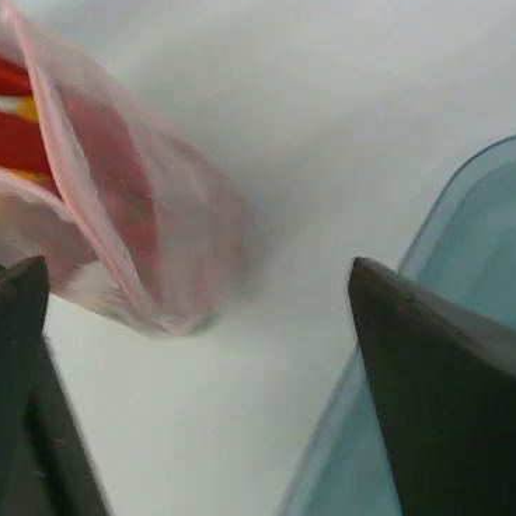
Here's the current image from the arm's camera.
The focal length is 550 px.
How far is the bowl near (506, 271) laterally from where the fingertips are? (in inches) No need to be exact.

9in to the right

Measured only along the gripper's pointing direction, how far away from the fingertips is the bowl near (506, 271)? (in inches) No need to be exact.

5in

